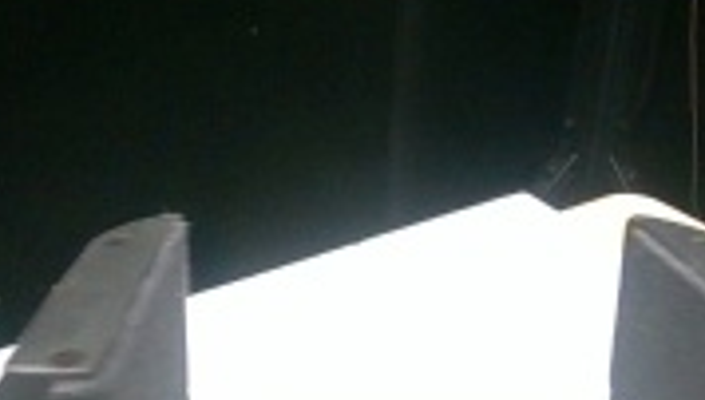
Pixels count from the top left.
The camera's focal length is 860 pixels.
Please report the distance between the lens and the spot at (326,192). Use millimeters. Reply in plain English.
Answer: Relative to the camera, the spot at (326,192) sits at a depth of 1241 mm.
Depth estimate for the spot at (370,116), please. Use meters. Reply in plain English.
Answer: Seen from the camera, the spot at (370,116) lies at a depth of 1.240 m.
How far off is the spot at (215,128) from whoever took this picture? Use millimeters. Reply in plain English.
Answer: The spot at (215,128) is at a depth of 1088 mm.
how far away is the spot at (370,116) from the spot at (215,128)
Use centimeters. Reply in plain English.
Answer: From the spot at (215,128) to the spot at (370,116) it is 25.2 cm.
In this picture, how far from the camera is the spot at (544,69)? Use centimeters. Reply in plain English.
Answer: The distance between the lens and the spot at (544,69) is 143.5 cm.
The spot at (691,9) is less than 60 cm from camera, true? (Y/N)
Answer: N
